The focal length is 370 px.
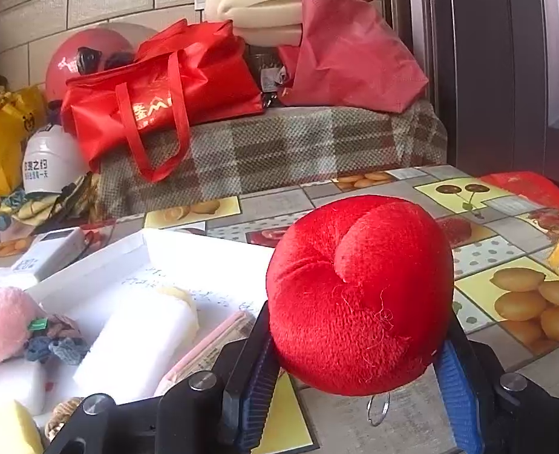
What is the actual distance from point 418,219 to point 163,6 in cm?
106.2

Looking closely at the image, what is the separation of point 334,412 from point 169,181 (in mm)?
602

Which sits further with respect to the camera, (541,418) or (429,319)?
(429,319)

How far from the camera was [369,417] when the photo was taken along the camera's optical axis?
7.49 inches

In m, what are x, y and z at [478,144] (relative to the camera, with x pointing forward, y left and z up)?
(0.749, -0.447, 0.190)

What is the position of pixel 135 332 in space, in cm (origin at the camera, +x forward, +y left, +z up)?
(22.6, 9.7, -6.7)

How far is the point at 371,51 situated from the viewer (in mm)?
660

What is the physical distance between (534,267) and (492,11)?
0.687m

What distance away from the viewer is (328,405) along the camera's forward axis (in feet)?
0.673

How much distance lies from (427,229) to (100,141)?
69.2 cm

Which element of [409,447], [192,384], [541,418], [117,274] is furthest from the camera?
[117,274]

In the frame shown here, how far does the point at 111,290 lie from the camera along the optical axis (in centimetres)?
36.8

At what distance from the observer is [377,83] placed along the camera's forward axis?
2.171ft

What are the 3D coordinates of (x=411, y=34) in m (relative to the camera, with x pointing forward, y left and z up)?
(0.786, -0.305, 0.475)

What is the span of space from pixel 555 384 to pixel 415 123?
2.028ft

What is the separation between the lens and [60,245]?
1.364 ft

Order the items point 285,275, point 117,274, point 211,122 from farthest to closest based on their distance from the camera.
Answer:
point 211,122, point 117,274, point 285,275

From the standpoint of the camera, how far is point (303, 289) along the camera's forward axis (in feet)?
0.313

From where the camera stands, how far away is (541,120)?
2.147 feet

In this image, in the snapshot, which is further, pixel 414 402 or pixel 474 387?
pixel 414 402

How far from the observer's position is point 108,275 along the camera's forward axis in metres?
0.372

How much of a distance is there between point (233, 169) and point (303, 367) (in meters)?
0.656

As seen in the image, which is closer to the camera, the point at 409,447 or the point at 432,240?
the point at 432,240
